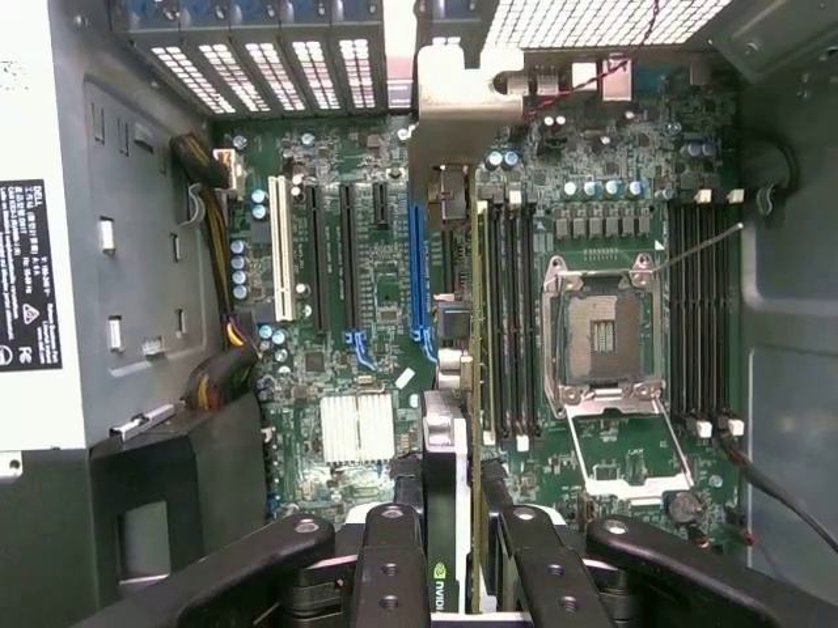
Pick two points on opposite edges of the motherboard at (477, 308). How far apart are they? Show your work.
Physical span ≈ 31.2 cm
Endpoints: (241, 312), (737, 305)
Span in pixels = √((737 - 241)² + (312 - 305)²) = 496 px
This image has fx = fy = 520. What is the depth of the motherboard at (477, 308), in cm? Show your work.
Distance = focal length · physical span / span in pixels = 520 · 31.2 / 496 = 32.7 cm
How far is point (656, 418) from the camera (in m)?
0.330
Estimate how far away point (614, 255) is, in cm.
32.4
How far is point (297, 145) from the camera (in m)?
0.314
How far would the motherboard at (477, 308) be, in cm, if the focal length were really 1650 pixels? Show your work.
Distance = focal length · physical span / span in pixels = 1650 · 31.2 / 496 = 103.8 cm
